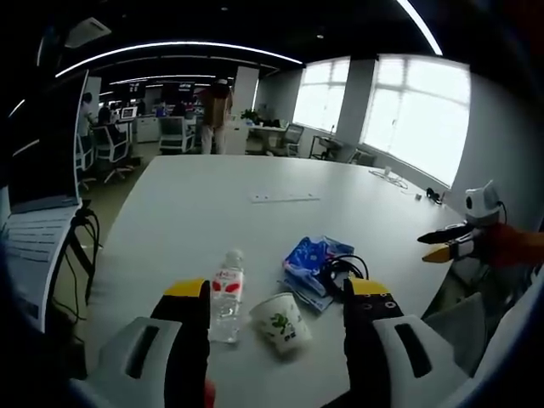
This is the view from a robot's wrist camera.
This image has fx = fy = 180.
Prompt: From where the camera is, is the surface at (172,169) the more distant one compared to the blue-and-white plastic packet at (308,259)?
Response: Yep

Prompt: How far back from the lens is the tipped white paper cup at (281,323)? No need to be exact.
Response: About 20 cm

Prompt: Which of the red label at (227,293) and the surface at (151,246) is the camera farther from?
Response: The surface at (151,246)

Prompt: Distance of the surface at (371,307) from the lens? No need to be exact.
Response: About 7 cm

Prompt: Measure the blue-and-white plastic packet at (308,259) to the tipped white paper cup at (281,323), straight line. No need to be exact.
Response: About 18 cm

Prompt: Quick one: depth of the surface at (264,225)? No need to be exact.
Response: About 48 cm

